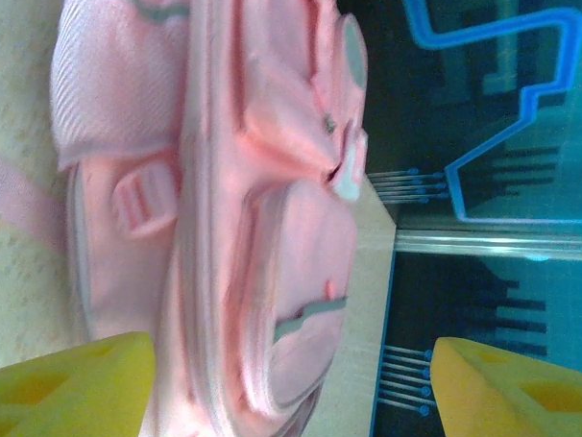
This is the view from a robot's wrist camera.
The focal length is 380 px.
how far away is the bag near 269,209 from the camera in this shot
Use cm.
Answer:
20.9
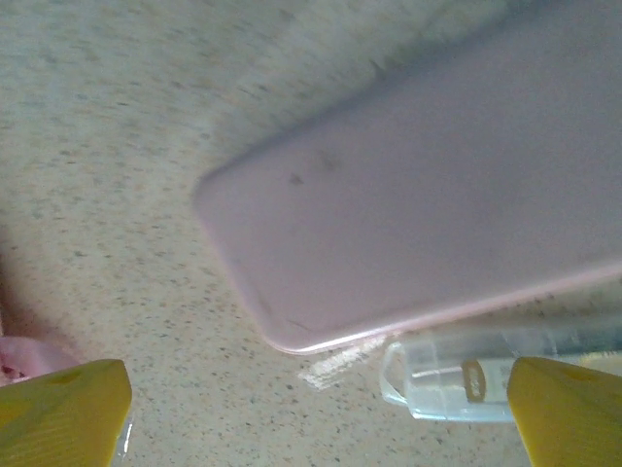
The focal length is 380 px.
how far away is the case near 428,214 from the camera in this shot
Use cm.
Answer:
13.6
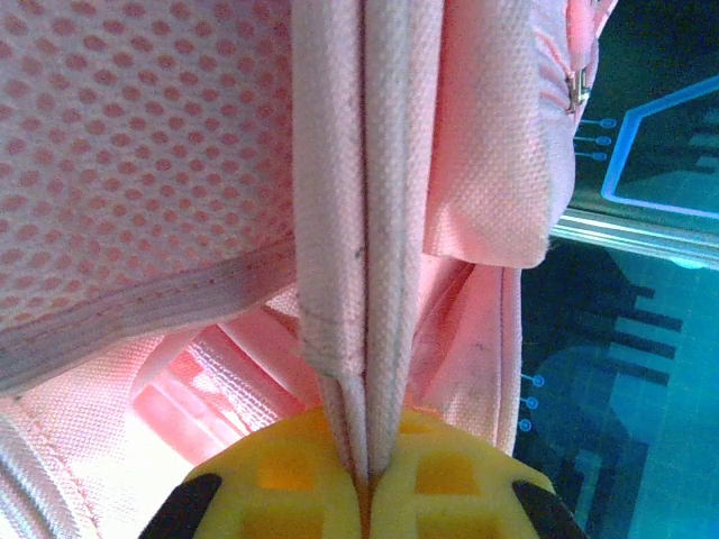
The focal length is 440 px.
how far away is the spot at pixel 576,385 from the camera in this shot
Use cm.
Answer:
68.9
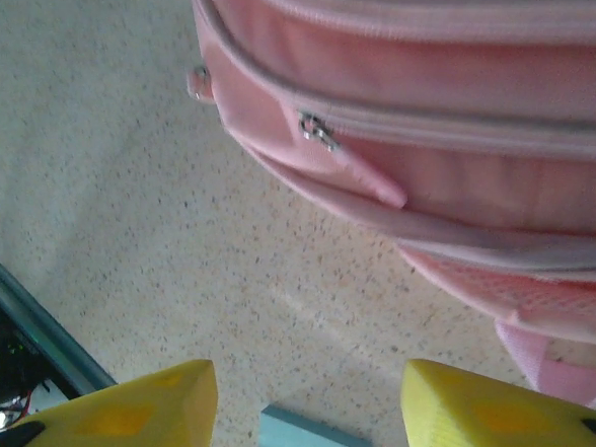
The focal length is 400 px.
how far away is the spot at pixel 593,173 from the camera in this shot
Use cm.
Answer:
11.8
